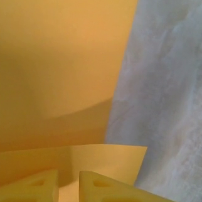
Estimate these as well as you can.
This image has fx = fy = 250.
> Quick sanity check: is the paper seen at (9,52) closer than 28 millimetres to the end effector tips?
nope
